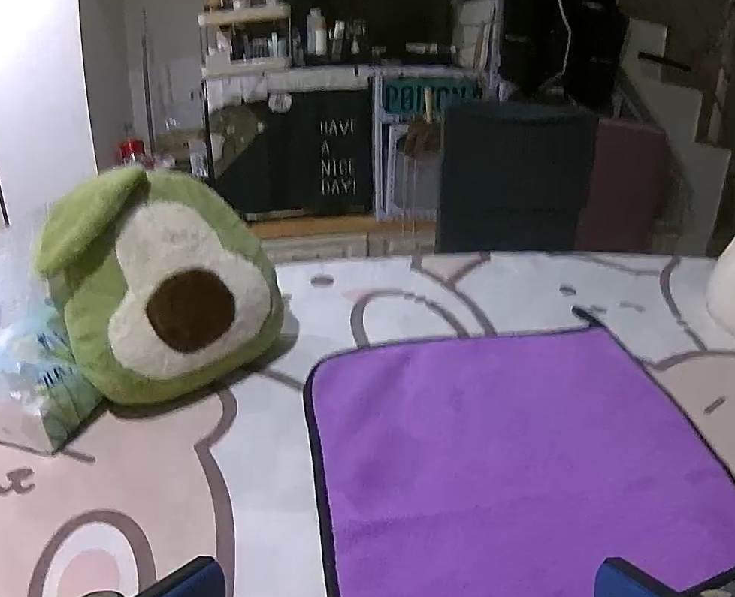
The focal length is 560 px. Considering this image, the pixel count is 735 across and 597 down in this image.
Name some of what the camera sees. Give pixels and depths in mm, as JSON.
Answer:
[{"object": "green avocado plush", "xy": [156, 305], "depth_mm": 394}, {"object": "purple towel", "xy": [524, 477], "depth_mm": 338}, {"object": "plastic bag", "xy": [13, 365], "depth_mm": 352}]

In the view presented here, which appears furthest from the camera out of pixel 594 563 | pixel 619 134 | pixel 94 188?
pixel 619 134

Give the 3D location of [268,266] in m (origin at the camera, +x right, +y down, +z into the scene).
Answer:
(-0.081, -0.028, 0.461)

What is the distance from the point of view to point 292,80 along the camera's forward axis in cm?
196.1

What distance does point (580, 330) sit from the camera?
0.50 m

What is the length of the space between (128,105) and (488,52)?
1.45 metres

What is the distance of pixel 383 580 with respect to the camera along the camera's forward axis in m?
0.27

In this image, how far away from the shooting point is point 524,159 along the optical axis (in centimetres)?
122.7

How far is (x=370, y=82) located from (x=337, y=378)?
5.796 feet

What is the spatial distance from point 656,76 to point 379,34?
1129 millimetres

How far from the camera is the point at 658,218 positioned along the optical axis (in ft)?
7.46

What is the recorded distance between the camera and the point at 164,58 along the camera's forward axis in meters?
2.16

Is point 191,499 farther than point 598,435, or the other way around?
point 598,435

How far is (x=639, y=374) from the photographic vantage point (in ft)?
1.45

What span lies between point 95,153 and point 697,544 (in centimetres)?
213.6

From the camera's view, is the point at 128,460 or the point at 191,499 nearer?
the point at 191,499

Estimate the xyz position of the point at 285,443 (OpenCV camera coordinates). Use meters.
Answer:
(-0.057, 0.099, 0.378)

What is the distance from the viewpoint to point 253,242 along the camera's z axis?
18.16 inches
